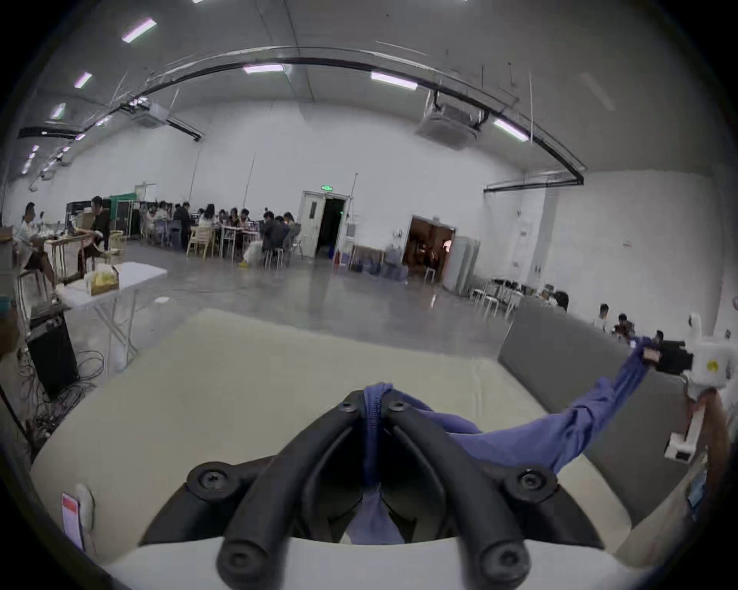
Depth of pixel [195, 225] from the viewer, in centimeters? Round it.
382 centimeters

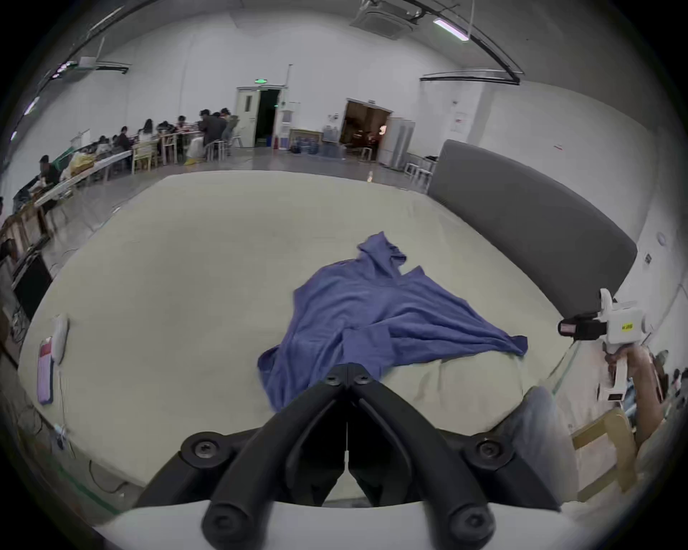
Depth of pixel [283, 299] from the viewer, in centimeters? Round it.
39 centimeters

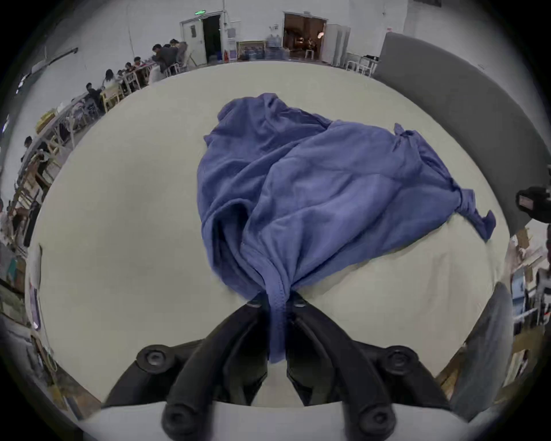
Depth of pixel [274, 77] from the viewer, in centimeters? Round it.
52 centimeters

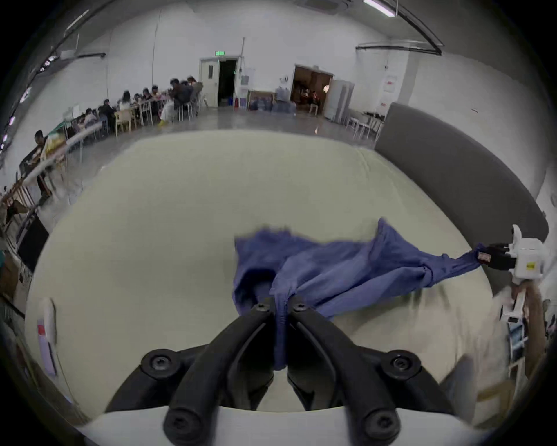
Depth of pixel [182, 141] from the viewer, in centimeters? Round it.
82 centimeters

